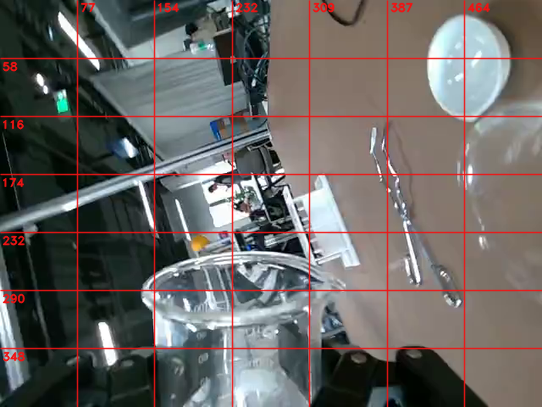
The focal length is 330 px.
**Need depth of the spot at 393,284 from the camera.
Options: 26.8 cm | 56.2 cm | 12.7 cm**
56.2 cm

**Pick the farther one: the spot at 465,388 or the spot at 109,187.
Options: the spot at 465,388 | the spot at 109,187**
the spot at 109,187

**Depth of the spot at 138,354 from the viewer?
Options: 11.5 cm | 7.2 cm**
11.5 cm

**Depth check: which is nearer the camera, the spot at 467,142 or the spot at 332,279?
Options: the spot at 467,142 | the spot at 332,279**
the spot at 332,279

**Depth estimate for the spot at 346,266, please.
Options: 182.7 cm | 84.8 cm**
84.8 cm

